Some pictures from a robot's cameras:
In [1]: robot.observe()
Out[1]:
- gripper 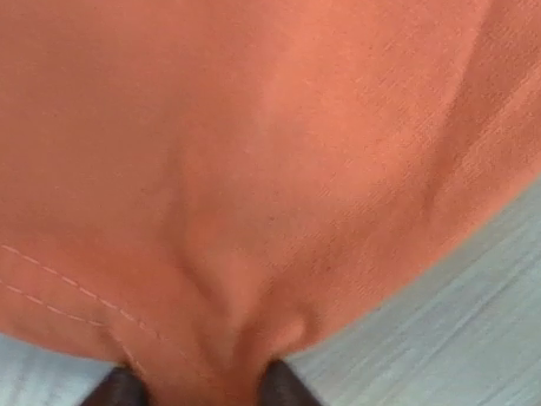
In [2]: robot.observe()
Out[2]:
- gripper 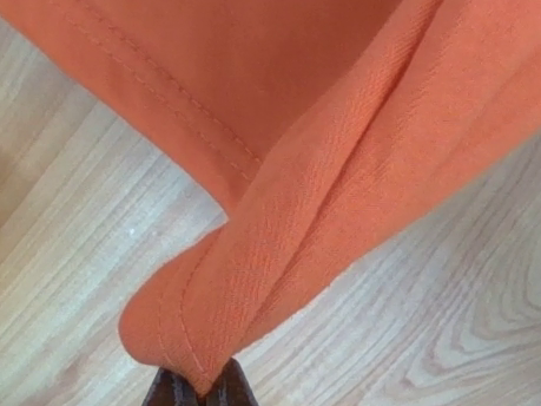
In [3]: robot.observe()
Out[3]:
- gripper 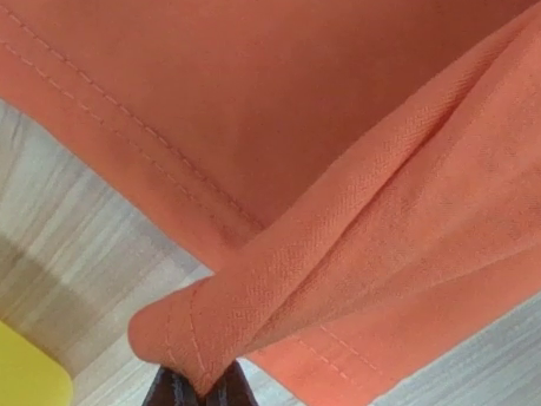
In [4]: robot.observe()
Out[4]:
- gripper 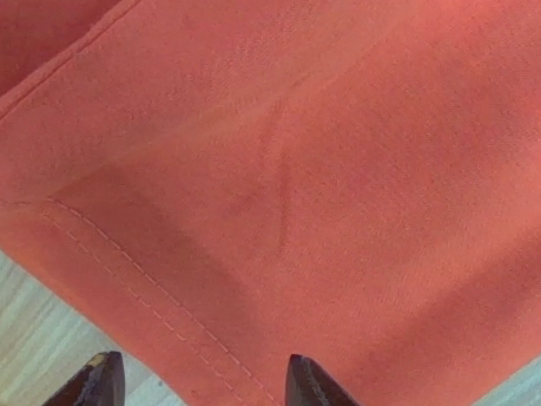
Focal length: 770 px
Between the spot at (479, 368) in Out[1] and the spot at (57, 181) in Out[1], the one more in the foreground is the spot at (57, 181) in Out[1].
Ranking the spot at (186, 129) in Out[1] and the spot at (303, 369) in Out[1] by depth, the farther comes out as the spot at (303, 369) in Out[1].
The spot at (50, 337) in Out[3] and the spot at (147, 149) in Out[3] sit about three inches from each other.
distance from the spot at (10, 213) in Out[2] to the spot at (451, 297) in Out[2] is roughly five inches
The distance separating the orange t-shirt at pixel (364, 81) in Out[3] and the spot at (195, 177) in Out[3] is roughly two inches.
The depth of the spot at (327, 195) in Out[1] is five inches.
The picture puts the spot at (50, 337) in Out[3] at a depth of eight inches.
